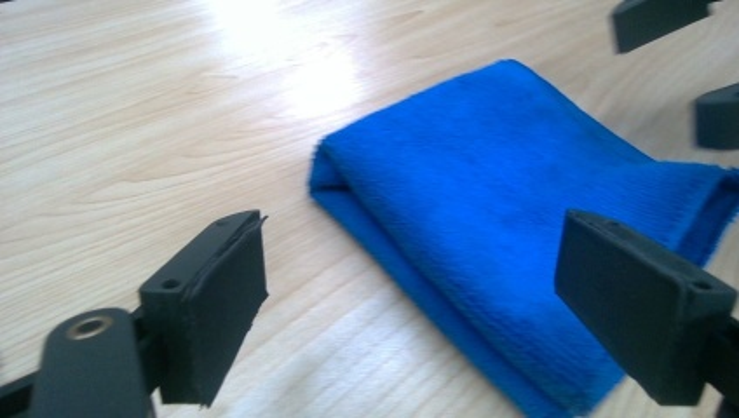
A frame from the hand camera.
the light wooden table at column 131, row 131/pixel column 185, row 204 farther from lens	the light wooden table at column 131, row 131
deeper object, pixel column 596, row 129 vs pixel column 49, row 222	pixel column 596, row 129
pixel column 81, row 143 camera depth	202 mm
farther item, pixel column 164, row 58 vs pixel column 626, row 274	pixel column 164, row 58
estimated 3D distance, pixel column 49, row 222 to the light wooden table at column 131, row 131	64 mm
pixel column 81, row 143 ↔ pixel column 626, row 274 distance	248 mm
pixel column 647, row 112 z-depth	249 mm
